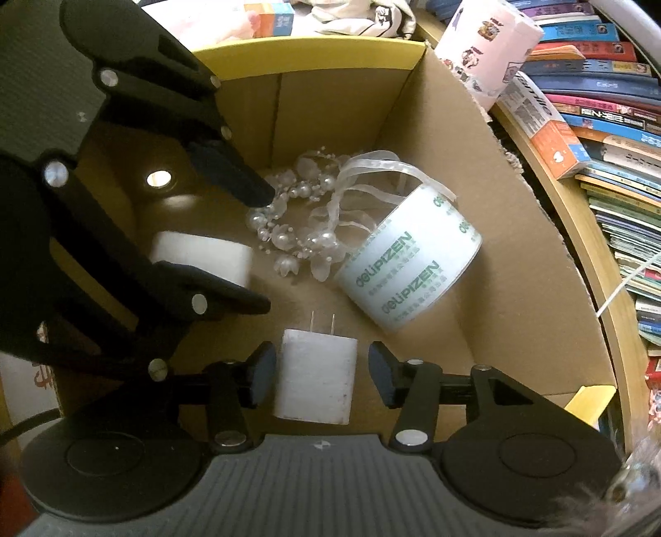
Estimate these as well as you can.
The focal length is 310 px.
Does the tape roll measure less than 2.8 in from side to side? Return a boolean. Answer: true
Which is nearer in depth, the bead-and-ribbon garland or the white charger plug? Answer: That would be the white charger plug.
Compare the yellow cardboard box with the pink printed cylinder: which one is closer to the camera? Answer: The closer one is the yellow cardboard box.
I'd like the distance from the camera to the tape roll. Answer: Close to 5.5 in.
